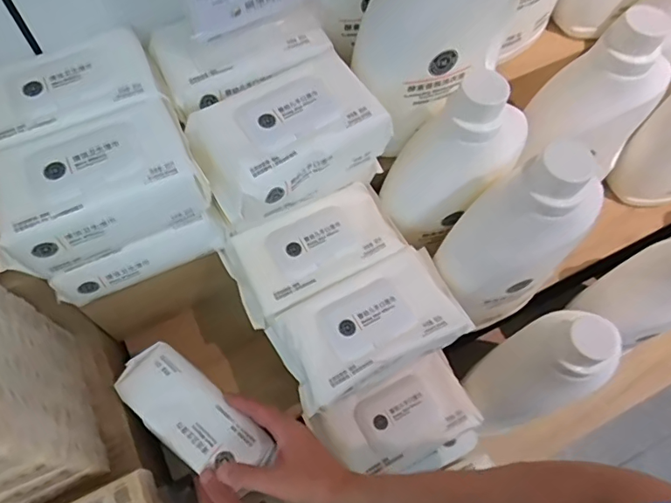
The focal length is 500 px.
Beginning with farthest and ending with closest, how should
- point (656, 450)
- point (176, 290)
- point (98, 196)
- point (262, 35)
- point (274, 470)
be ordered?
1. point (656, 450)
2. point (176, 290)
3. point (262, 35)
4. point (274, 470)
5. point (98, 196)

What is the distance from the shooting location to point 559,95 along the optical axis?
26.29 inches

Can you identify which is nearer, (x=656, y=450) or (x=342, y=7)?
(x=342, y=7)

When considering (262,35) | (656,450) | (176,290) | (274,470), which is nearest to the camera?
(274,470)

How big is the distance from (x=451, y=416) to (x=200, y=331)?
1.151 feet

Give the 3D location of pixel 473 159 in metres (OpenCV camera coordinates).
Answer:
(0.145, -0.097, 0.537)

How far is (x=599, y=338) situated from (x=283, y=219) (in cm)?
35.8

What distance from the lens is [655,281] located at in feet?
2.053

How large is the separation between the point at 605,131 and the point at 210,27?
0.526 meters

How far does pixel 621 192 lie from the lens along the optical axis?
31.90 inches

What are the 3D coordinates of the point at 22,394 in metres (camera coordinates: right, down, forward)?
(-0.270, 0.123, 0.416)

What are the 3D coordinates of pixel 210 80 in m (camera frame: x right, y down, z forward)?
(-0.131, -0.180, 0.518)

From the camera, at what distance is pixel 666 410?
163.2cm

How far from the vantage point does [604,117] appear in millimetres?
664

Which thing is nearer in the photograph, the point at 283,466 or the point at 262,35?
the point at 283,466

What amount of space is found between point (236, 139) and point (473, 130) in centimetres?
23.6

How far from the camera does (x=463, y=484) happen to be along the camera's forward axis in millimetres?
447

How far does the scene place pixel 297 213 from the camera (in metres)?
0.590

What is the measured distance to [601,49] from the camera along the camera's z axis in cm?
57.3

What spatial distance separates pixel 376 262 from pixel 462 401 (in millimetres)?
218

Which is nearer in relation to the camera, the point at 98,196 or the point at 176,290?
the point at 98,196

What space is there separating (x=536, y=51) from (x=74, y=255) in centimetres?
73.6

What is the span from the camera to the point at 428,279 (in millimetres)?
558
